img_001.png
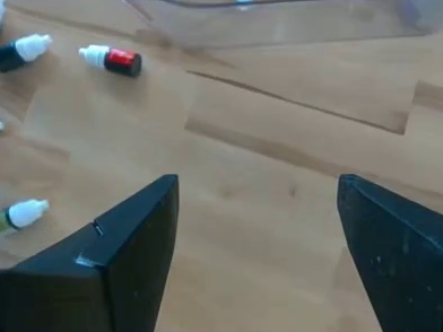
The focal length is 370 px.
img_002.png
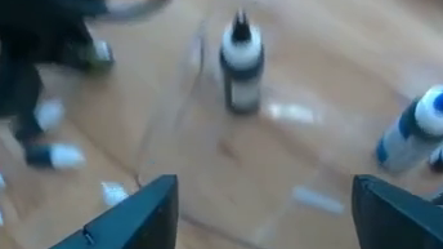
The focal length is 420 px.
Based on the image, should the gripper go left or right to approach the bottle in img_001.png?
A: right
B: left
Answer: B
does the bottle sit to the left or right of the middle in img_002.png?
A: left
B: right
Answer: B
